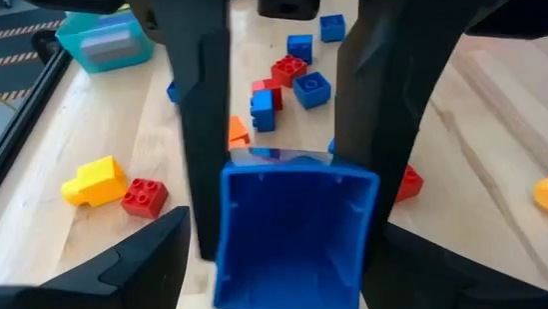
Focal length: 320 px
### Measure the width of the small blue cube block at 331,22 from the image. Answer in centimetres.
3.1 cm

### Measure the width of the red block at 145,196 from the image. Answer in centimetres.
3.7 cm

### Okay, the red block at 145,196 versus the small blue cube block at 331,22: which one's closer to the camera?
the red block

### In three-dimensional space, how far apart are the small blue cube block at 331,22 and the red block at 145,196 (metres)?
0.333 m

